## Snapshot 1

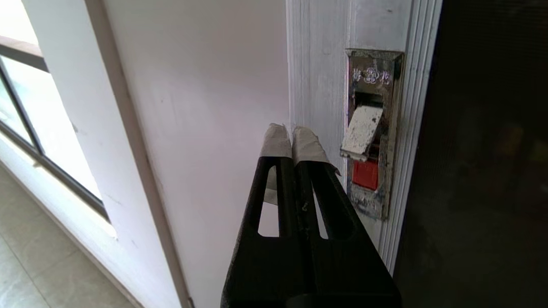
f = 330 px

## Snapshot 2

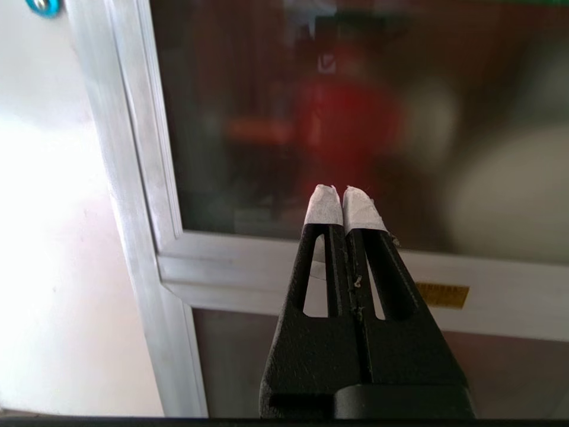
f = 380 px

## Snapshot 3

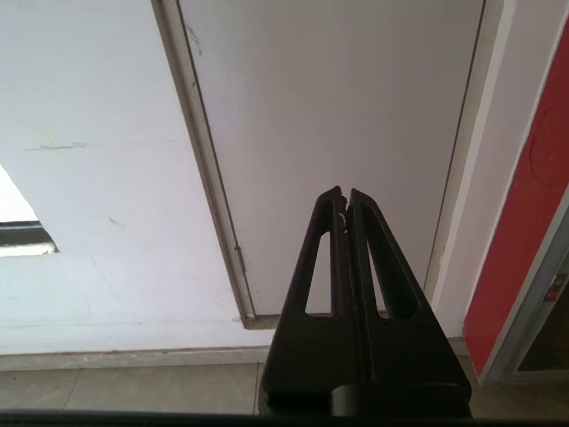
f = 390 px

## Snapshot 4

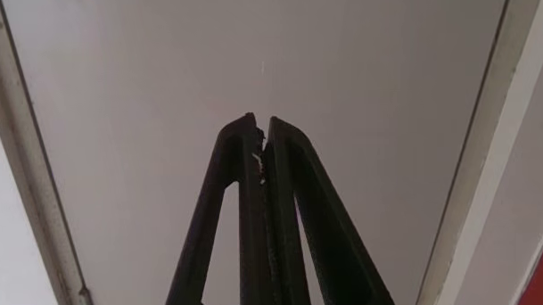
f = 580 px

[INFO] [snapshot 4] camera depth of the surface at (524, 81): 0.65 m
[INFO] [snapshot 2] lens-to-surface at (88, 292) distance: 0.82 m
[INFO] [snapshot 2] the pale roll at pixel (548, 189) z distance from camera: 0.36 m
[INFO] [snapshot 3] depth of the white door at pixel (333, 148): 0.81 m
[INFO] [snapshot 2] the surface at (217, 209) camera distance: 0.42 m
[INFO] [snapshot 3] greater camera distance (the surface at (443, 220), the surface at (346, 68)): The surface at (443, 220)
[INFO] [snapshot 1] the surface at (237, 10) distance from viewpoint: 0.45 m
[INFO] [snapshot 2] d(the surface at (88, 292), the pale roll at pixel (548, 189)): 0.83 m
